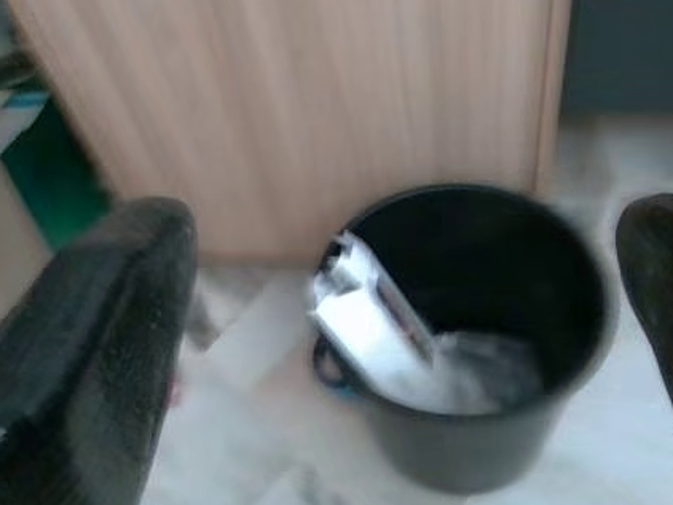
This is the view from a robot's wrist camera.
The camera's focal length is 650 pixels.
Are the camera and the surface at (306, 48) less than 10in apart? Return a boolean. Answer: False
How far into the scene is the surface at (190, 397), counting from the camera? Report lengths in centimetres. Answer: About 93.1cm from the camera.
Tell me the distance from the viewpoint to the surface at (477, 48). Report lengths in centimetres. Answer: 62.4cm.
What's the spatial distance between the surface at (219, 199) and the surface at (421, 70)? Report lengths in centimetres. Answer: Roughly 33.1cm.
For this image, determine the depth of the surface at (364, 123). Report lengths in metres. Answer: Close to 0.712m.
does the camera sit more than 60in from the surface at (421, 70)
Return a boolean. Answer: False
